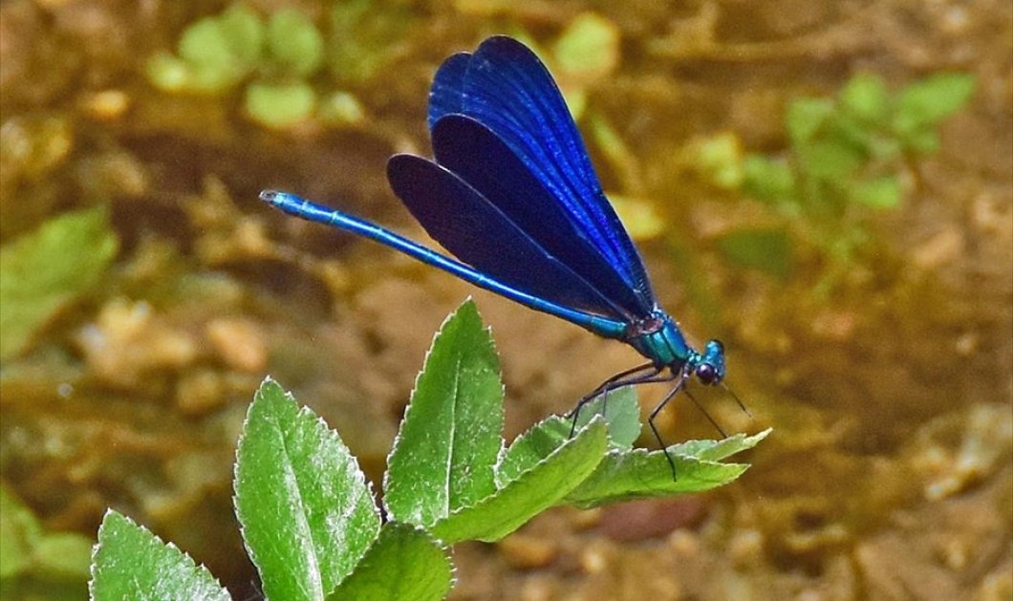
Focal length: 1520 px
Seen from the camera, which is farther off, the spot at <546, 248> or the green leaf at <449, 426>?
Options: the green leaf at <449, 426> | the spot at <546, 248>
the spot at <546, 248>
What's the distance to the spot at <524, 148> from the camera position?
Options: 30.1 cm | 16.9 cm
16.9 cm
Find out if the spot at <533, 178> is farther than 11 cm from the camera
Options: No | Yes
Yes
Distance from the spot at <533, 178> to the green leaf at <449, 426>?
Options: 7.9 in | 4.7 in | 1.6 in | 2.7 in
1.6 in
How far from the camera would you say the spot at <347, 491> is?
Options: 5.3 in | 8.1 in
5.3 in
